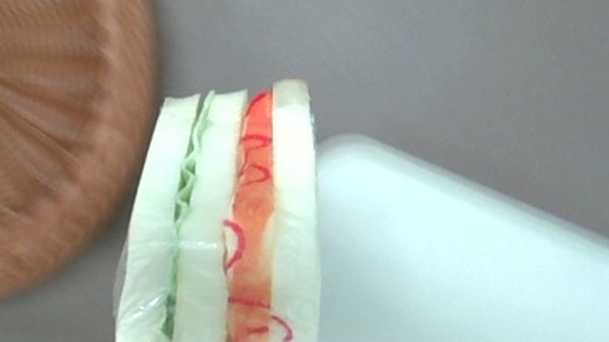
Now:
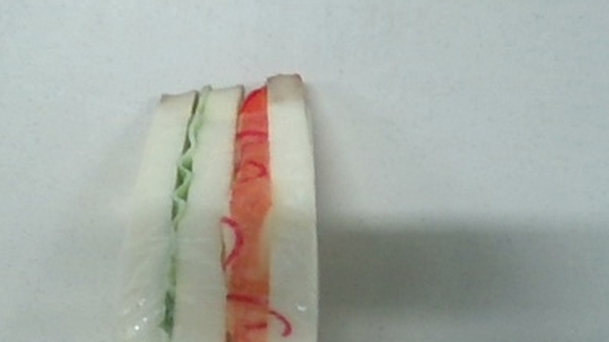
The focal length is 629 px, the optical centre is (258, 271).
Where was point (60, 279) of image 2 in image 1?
out of view
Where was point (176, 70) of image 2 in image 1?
[518, 296]
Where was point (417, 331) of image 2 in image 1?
out of view
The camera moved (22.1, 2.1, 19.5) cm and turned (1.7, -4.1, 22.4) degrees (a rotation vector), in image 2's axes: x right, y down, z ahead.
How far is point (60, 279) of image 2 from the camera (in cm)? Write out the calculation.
In image 1: out of view, so can't triangulate
Estimated depth ≈ 22.1 cm
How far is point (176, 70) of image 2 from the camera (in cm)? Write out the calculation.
In image 1: (518, 296)
Lens distortion: small
With the camera's turn undone = (518, 296) rotated by (-1.7, 4.1, -22.4) degrees = (564, 202)
Disparity in x = 564 - 176 = 388 px
Pixels from centre = 564 - 258 = 306 px
Depth = (focal length * move right - pixels from centre * move ahead) / disparity = (629 * 22.1 - 306 * 19.5) / 388 = (13900.9 - 5967) / 388 = 7933.9 / 388 = 20.4 cm
